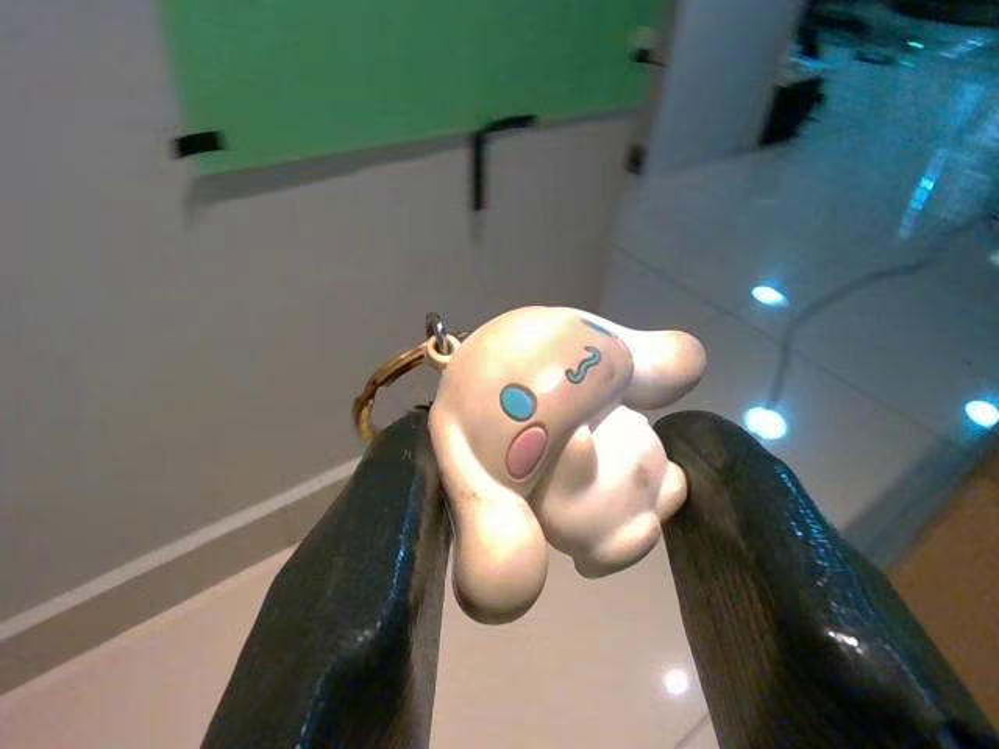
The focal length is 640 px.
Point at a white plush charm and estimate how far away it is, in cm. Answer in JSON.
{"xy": [542, 445], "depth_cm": 8.0}
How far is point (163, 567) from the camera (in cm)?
79.6
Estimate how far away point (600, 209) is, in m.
0.951
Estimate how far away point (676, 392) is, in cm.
10.1
